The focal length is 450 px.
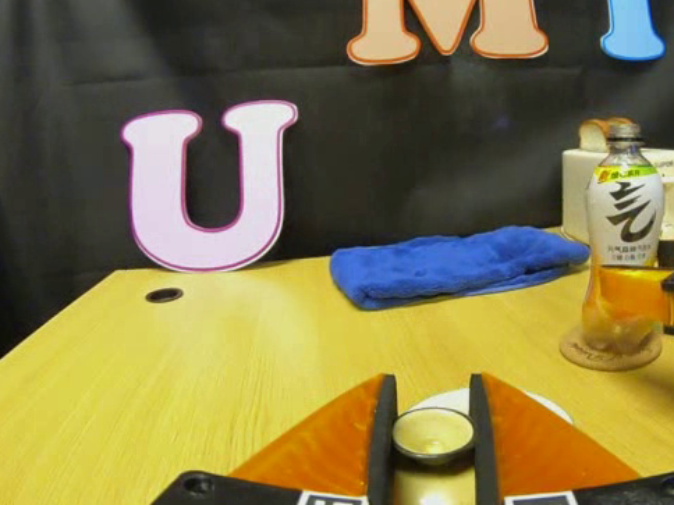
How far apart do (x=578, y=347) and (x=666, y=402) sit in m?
0.116

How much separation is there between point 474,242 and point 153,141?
60.0cm

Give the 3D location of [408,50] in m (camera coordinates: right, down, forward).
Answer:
(0.109, -0.382, 0.667)

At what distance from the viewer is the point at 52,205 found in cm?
71.9

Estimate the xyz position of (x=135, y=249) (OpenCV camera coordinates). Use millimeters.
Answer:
(-389, 8, 798)

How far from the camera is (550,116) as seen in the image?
2.388 feet

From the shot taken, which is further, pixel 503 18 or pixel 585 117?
pixel 585 117

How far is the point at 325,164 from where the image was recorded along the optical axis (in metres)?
0.768

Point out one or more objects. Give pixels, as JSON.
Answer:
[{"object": "lid", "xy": [433, 437]}]

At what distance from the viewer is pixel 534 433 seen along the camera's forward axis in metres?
0.113

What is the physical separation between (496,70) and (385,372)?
62.5cm

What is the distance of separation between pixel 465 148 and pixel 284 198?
34.2 centimetres

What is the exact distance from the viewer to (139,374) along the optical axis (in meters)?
0.386

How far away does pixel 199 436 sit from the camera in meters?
0.293

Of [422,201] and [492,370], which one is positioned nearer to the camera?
[492,370]

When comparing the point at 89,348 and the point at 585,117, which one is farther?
the point at 585,117

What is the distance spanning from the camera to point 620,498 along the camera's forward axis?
0.217 feet

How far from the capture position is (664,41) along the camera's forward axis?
0.658 m
